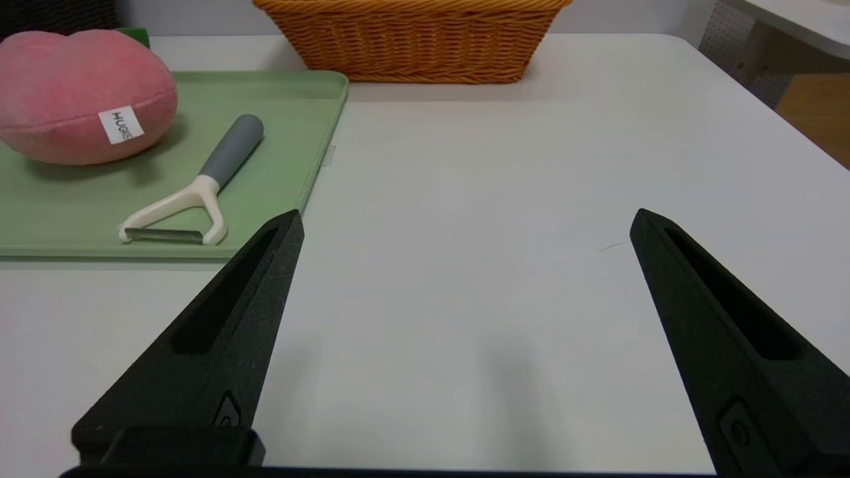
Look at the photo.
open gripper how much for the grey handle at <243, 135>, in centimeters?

2.4 cm

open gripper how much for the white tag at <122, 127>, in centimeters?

2.1 cm

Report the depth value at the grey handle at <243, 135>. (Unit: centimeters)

33.4 cm

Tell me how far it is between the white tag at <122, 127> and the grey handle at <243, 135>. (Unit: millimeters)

78 mm

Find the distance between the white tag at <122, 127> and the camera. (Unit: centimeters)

29.0 cm

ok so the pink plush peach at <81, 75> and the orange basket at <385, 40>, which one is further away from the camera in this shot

the orange basket

